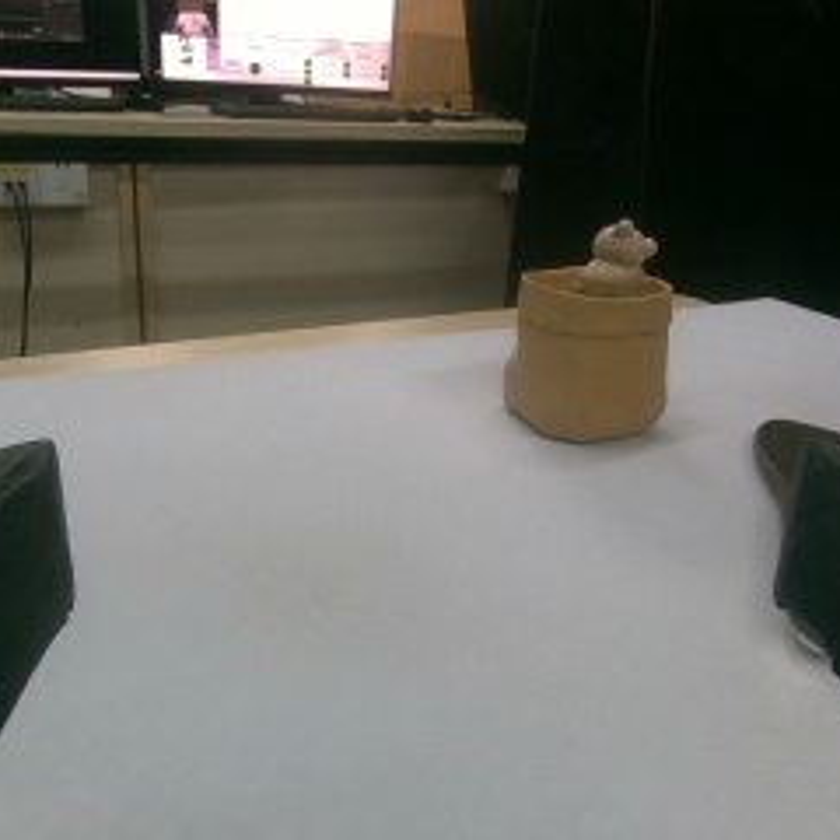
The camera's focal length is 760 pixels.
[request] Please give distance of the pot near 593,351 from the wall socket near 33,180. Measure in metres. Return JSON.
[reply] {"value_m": 1.239}
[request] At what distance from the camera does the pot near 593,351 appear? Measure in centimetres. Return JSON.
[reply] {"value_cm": 36.7}
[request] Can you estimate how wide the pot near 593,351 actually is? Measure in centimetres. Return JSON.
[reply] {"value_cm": 7.5}
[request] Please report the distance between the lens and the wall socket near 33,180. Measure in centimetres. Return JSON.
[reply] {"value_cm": 133.2}
